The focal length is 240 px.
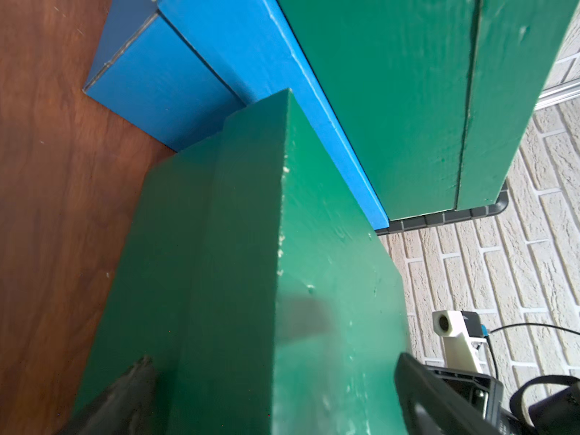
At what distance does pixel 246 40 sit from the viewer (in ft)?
0.371

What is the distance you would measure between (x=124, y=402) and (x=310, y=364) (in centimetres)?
6.0

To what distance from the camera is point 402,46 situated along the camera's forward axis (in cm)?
12.1

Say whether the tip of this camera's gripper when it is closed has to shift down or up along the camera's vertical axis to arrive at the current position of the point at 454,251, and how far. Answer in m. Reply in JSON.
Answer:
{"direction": "down", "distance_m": 0.037}

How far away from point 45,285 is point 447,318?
16.11 inches

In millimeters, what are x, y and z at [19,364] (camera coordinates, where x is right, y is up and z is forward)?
(-120, -61, 100)

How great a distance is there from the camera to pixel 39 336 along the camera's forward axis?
0.352ft

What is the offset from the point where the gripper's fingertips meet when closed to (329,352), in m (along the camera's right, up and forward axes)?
(0.021, 0.000, 0.006)

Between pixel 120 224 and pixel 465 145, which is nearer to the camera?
pixel 120 224

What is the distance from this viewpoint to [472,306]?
66.5cm

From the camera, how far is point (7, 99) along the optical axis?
0.370ft

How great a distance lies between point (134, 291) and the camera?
122 mm

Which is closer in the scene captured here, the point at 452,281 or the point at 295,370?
the point at 295,370

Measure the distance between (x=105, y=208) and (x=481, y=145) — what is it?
0.877 ft

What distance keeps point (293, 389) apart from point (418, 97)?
157mm

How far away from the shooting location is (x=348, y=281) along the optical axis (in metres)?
0.134

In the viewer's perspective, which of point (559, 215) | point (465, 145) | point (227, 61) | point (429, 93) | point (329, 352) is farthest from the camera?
point (559, 215)

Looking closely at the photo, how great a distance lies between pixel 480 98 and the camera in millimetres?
149

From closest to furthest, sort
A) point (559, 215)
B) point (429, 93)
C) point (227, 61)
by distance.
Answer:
point (227, 61)
point (429, 93)
point (559, 215)

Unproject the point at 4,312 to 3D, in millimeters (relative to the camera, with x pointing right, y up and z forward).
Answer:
(-125, -39, 99)

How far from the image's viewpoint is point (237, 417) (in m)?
0.069

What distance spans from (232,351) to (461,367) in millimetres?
344

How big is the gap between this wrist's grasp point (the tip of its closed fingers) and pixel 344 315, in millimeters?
41

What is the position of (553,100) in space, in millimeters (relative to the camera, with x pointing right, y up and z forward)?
(678, 283, 670)

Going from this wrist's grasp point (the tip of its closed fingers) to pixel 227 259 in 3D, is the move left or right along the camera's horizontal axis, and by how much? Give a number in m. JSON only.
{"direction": "left", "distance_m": 0.020}

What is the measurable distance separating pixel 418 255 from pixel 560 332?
1.071 feet

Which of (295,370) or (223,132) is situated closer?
(295,370)
